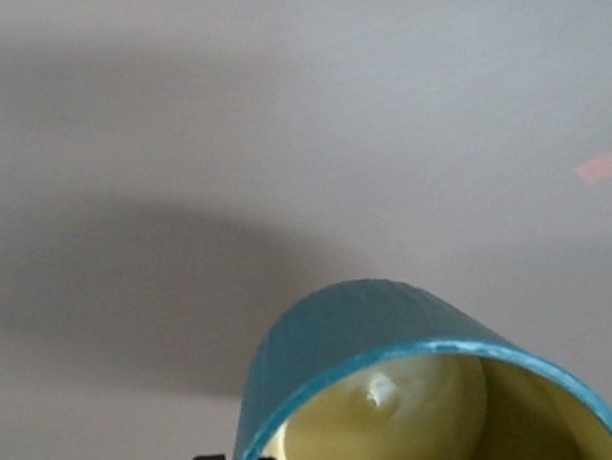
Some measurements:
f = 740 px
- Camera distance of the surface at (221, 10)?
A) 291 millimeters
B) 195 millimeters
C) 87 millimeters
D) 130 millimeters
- A
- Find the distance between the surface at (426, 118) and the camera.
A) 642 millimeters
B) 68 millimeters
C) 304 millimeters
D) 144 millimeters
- C
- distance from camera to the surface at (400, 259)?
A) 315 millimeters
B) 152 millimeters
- A
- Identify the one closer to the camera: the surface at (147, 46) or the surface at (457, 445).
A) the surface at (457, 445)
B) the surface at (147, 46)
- A
